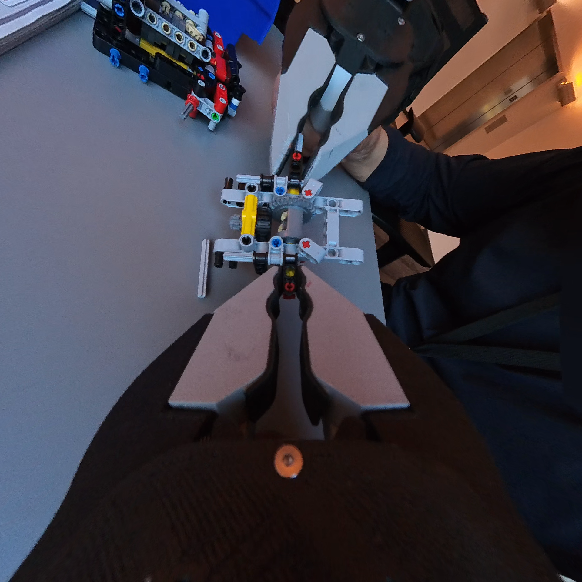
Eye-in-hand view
How far does point (x=421, y=334) lie from the point of view of this shot? Round it. Reply in plain English.
Answer:
The depth is 0.31 meters.
Please tell me the depth of point (x=550, y=4) as seen from the camera. Round it. Reply in plain English.
Answer:
3.35 meters.
What distance is point (x=550, y=59) from the camera at? Round it. Reply in plain English.
Answer:
Estimated at 3.77 meters.
Say which is more distant from the camera: point (x=299, y=511) or point (x=456, y=152). Reply in plain English.
Answer:
That's point (x=456, y=152).
Compared with point (x=209, y=371), is point (x=80, y=60) closer to the camera? True or false?
Answer:
False
